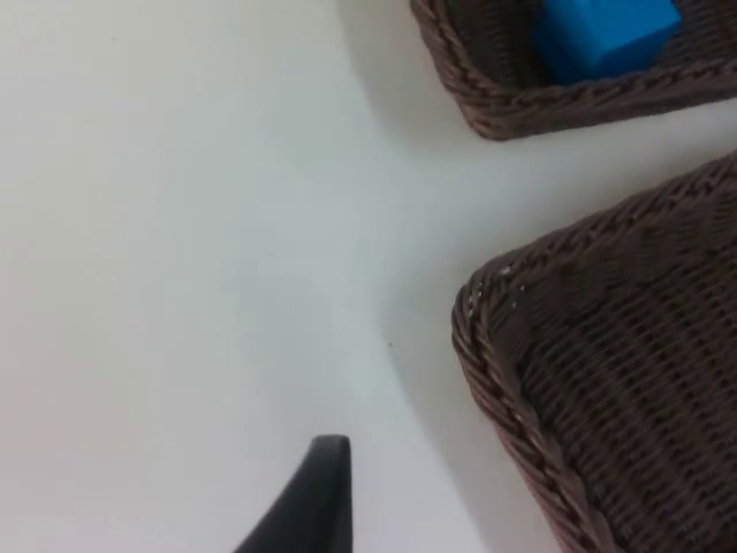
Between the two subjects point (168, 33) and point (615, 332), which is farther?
point (168, 33)

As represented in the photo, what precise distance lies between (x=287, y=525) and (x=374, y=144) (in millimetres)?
333

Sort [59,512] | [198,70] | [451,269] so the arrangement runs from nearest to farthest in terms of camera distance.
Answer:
[59,512] < [451,269] < [198,70]

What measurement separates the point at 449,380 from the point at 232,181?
157mm

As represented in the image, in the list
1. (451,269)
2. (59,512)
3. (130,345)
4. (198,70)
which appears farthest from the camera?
(198,70)

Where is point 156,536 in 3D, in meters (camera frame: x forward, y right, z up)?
(0.317, -0.097, -0.110)

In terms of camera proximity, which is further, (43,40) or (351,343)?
(43,40)

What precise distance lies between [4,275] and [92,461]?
0.341 feet

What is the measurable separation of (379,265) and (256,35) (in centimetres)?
15.9

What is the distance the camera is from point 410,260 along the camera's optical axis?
0.377 meters

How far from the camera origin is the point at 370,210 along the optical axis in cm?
38.5

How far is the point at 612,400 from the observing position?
0.345m

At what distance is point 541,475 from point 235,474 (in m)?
0.140

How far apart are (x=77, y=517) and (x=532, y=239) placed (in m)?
0.264

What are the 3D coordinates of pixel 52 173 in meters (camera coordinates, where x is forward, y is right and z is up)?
(0.372, -0.168, 0.061)

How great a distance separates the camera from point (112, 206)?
36.9 cm

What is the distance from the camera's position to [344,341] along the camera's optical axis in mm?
357

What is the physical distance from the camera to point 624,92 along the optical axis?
1.131ft

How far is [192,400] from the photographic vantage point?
33.9cm

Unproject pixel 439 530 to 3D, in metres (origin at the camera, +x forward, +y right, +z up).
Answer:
(0.330, 0.031, -0.112)

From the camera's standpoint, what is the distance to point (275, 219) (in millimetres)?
377

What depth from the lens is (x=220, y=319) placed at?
35.5 cm

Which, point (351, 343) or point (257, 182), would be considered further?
point (257, 182)
